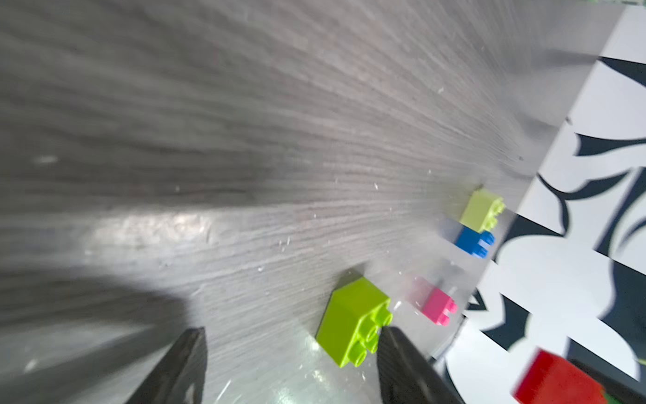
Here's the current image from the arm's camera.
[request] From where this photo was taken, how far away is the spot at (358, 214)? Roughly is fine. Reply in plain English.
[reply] It's 153 mm away.
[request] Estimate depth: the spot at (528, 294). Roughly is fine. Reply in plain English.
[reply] Depth: 734 mm.
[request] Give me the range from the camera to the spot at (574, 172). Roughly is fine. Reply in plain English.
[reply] Around 677 mm.
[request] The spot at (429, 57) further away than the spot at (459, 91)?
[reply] No.
